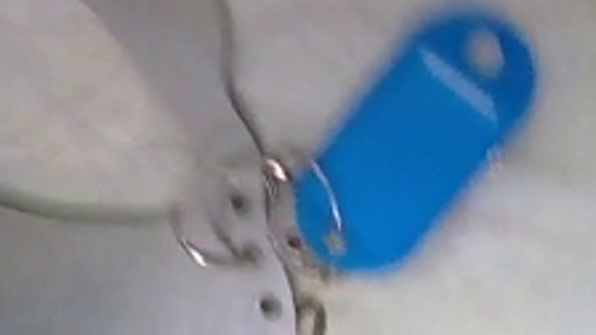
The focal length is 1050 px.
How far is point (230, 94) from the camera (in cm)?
18.3
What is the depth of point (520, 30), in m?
0.160
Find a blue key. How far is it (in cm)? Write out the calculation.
Pixel: (424, 142)
Opposite edges: (309, 250), (517, 29)
Apparent span = sqrt((517 - 309)^2 + (250 - 29)^2) = 303 px
Physical span: about 5.2 cm
Depth = focal length * physical span / apparent span = 1050 * 5.2 / 303 = 18.0 cm
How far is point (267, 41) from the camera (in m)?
0.178
